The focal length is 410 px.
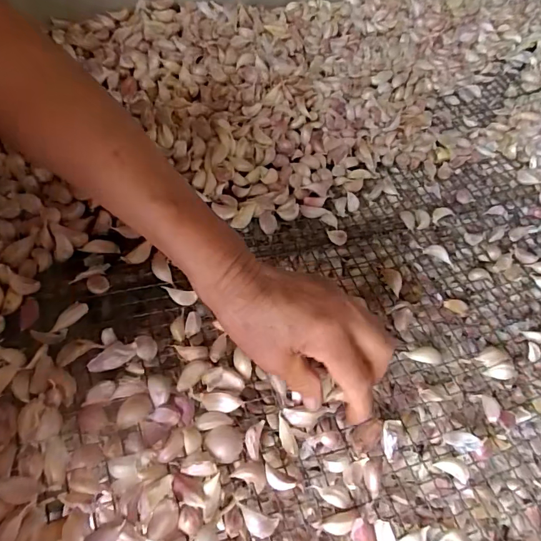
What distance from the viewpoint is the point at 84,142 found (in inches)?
9.92

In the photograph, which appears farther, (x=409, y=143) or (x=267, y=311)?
(x=409, y=143)

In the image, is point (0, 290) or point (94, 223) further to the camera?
point (94, 223)

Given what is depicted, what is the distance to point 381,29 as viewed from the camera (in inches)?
23.80

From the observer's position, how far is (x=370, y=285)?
16.44 inches

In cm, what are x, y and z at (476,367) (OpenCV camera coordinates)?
(18.8, 8.9, 37.5)

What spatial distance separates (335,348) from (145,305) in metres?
0.254

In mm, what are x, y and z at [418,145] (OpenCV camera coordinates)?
(187, -157, 518)

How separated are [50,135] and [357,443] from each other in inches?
11.71

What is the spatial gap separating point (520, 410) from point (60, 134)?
1.330 feet

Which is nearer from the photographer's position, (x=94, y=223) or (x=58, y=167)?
(x=58, y=167)

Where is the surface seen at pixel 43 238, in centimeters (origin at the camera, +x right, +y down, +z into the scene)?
(-20.0, -2.8, 36.1)

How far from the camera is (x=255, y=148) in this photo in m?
0.462

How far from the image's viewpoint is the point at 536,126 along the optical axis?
0.549 metres

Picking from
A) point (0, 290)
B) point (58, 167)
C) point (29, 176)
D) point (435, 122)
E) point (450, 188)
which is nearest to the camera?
point (58, 167)

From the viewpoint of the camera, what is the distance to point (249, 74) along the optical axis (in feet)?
1.628

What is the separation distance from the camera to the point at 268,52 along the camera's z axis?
522 millimetres

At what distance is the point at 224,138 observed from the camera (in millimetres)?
444

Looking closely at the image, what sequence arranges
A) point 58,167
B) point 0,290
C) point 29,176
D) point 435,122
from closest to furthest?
point 58,167 → point 0,290 → point 29,176 → point 435,122

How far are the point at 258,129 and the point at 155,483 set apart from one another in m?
0.377

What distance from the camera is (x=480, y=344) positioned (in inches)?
15.52

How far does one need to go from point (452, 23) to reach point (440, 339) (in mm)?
528

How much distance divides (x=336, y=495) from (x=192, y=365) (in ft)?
0.467
